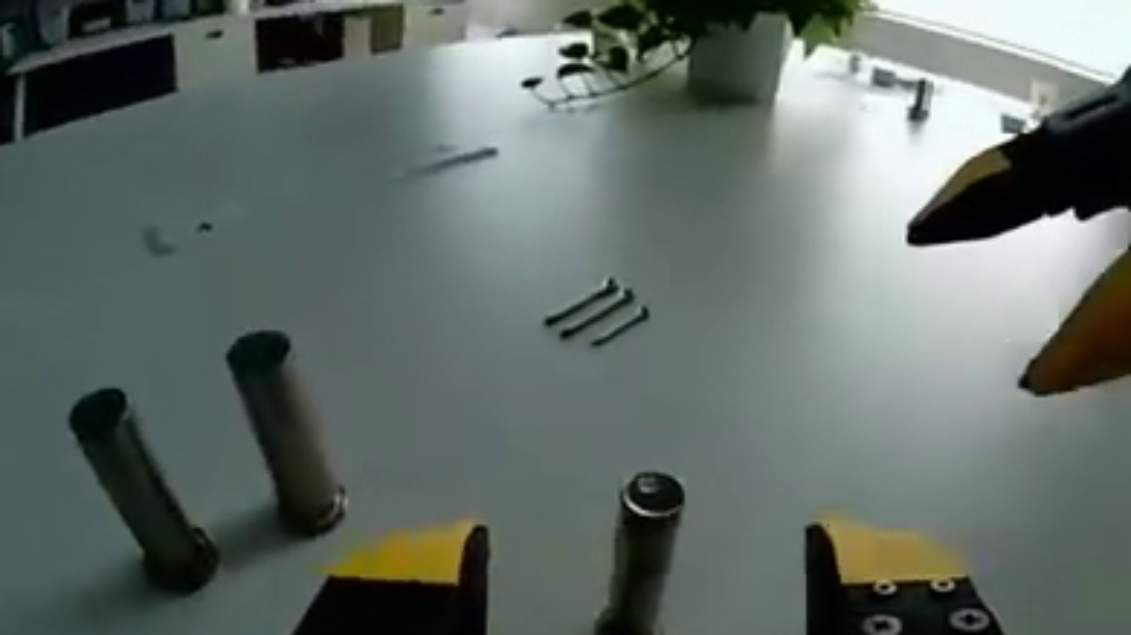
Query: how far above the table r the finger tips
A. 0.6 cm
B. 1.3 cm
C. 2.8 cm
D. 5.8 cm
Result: D.
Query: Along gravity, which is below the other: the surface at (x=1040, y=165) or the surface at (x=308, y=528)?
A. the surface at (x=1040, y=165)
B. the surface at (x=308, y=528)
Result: B.
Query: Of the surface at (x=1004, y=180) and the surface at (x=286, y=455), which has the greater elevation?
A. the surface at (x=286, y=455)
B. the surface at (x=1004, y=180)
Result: B.
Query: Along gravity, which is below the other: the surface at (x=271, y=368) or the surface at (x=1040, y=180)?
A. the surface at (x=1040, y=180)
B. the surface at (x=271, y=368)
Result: B.
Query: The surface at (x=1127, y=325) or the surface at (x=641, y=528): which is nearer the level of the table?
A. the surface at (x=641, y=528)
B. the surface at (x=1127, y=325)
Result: A.
